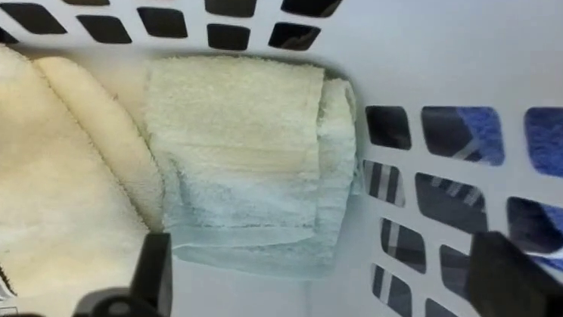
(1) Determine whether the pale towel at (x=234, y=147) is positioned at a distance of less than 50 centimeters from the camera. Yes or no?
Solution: Yes
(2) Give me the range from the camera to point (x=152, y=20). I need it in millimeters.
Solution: 271 millimeters
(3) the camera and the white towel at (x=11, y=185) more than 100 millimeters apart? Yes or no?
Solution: Yes
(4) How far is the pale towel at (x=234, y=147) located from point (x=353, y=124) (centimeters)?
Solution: 6.9 centimeters
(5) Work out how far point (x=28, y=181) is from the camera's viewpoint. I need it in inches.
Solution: 11.7 inches
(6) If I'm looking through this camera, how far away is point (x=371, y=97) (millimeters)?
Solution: 304 millimeters
